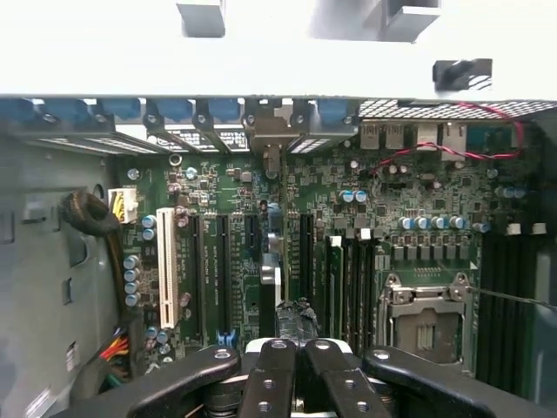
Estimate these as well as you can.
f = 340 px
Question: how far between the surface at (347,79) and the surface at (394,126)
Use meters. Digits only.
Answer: 0.151

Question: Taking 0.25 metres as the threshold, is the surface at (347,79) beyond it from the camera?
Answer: no

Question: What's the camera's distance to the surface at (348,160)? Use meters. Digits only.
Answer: 0.255

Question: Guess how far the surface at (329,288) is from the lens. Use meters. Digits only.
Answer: 0.258

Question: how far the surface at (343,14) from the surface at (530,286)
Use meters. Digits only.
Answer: 0.260

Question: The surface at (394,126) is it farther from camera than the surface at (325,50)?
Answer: yes

